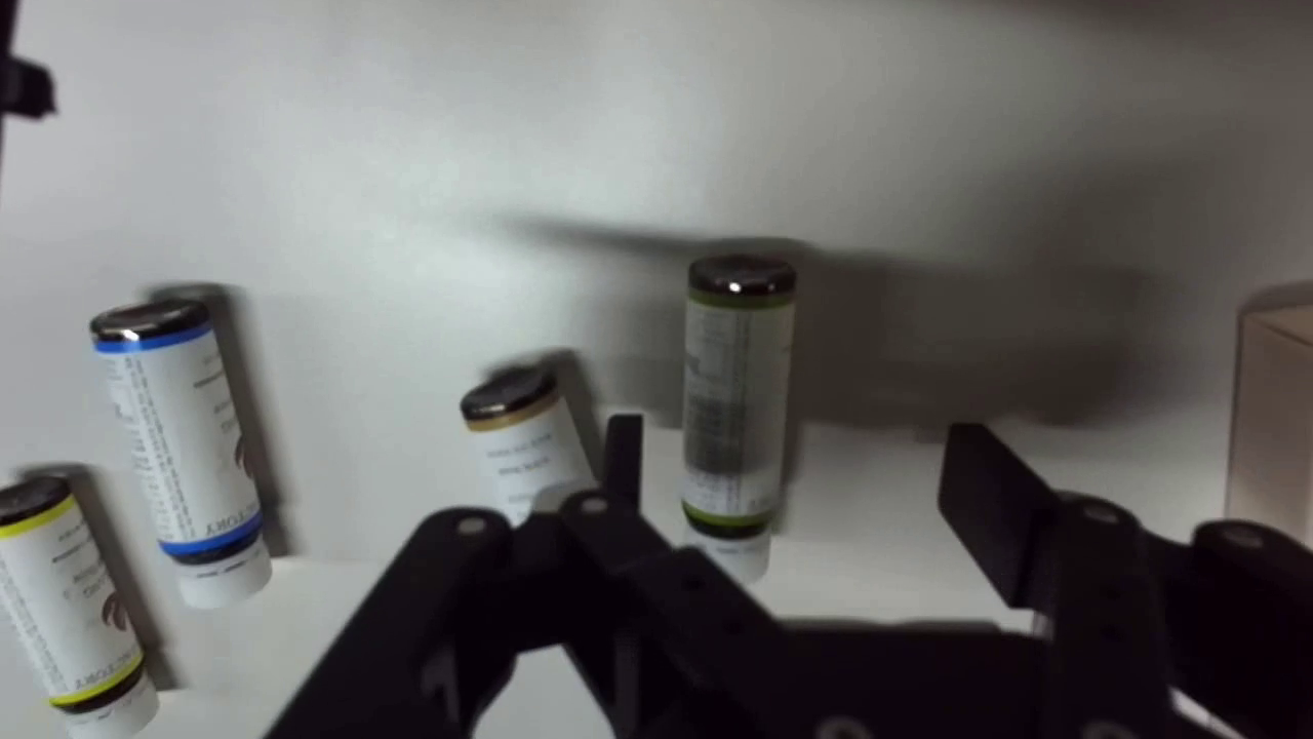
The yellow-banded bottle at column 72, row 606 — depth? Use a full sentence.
In camera coordinates, the yellow-banded bottle at column 72, row 606 has a depth of 20.4 cm.

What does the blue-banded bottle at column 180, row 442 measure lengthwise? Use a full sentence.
Lengthwise, the blue-banded bottle at column 180, row 442 comes in at around 8.1 cm.

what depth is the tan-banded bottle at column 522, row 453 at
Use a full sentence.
The estimated depth of the tan-banded bottle at column 522, row 453 from the camera is 18.1 cm.

